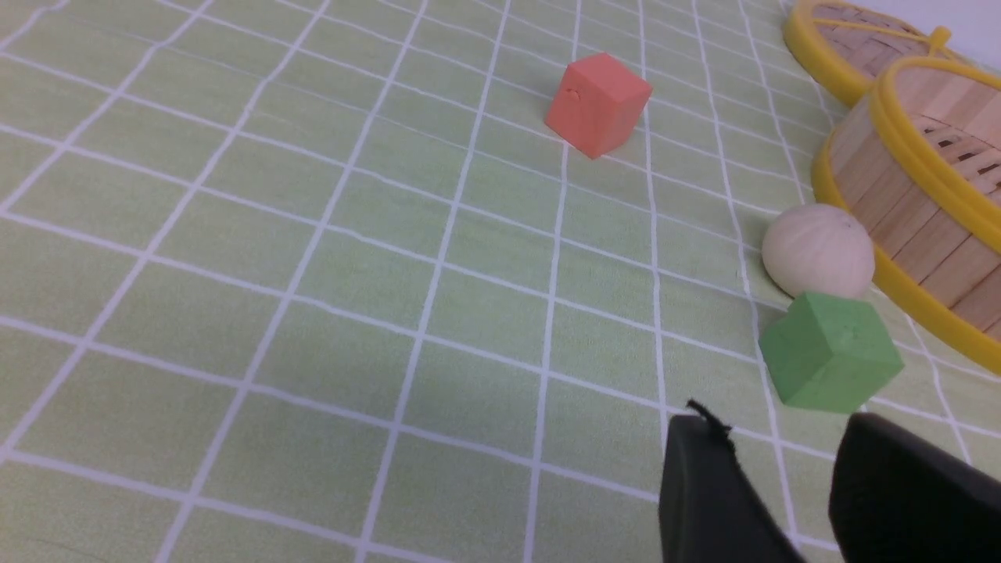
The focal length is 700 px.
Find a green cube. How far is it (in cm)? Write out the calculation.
Position in the image: (829, 350)
Edges: (778, 395), (876, 311)
Size in the image = √((876 − 778)² + (395 − 311)²) = 129 px
Real size ≈ 5.3 cm
Distance from the camera = focal length × real size ÷ size in the image = 700 × 5.3 ÷ 129 = 28.8 cm
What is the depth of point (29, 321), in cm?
21.2
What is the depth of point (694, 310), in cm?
31.1
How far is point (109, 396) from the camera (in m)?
0.204
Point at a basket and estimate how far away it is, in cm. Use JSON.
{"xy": [909, 159], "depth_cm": 35.3}
